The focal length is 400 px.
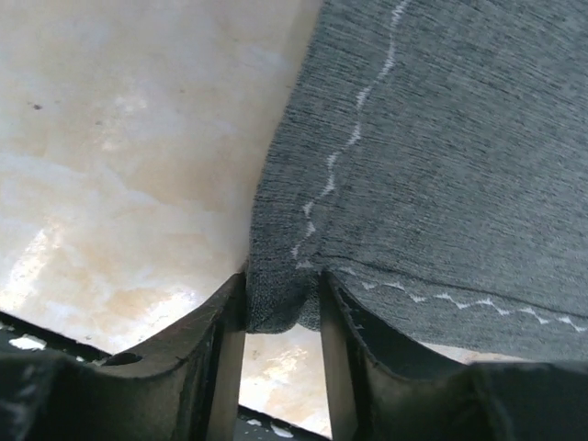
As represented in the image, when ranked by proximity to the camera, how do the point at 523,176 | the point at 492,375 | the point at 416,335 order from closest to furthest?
1. the point at 492,375
2. the point at 523,176
3. the point at 416,335

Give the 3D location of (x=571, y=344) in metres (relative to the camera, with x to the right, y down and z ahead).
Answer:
(0.131, 0.059, 0.185)

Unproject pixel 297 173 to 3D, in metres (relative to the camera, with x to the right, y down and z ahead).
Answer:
(0.001, -0.015, 0.127)

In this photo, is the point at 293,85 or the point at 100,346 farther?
the point at 100,346

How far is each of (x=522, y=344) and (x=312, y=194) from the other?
127 mm

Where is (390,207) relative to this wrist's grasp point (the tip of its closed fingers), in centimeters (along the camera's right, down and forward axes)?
(3.7, -2.6, -1.2)

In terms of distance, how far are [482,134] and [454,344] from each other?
9.4 cm

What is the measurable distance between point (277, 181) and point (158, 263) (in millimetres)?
52

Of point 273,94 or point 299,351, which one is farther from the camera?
point 299,351

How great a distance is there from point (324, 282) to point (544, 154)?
8.8cm

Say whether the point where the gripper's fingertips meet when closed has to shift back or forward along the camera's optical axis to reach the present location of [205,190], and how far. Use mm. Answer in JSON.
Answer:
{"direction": "back", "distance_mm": 21}

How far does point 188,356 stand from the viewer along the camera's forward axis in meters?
0.072

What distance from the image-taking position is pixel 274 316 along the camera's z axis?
152 mm

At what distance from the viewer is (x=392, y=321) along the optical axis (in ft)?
0.530

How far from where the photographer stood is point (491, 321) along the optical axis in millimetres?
170

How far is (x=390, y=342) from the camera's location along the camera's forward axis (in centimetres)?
8.2

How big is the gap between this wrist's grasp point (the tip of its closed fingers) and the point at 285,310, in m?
0.013

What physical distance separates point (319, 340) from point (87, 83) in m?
0.130

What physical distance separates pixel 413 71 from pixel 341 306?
71 millimetres

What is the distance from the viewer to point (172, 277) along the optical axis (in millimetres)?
144

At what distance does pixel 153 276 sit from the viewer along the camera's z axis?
0.469 ft

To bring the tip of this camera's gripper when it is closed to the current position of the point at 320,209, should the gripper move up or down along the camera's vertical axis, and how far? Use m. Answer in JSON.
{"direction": "up", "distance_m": 0.025}

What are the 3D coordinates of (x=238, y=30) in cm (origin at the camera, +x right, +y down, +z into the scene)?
(-1.5, -5.1, 10.6)

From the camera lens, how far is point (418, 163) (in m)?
0.131

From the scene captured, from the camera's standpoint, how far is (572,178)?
14.3 centimetres

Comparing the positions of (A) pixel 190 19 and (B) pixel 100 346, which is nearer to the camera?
(A) pixel 190 19

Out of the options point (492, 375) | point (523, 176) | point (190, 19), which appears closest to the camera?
point (492, 375)
